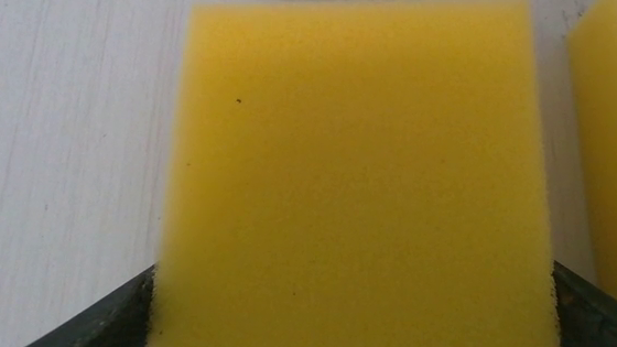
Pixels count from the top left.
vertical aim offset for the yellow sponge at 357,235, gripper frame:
Up: 21 millimeters
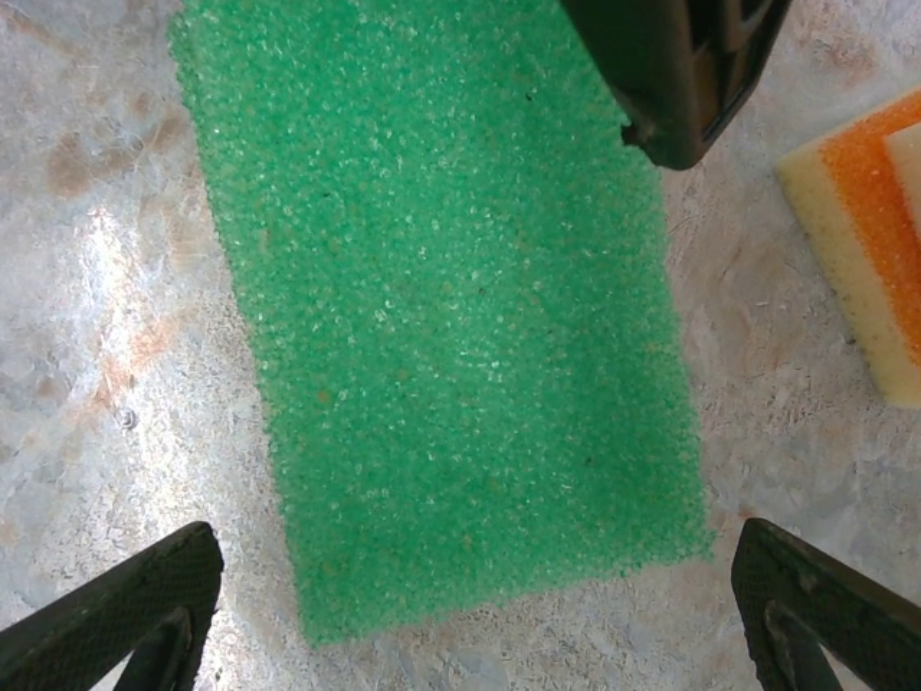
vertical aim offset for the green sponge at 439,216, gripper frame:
Up: 45 millimeters
